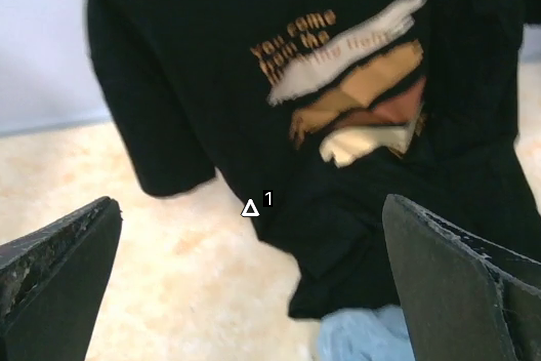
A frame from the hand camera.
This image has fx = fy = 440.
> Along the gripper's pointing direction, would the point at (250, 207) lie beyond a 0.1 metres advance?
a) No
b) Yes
b
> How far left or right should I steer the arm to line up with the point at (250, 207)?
left by 0.010 metres
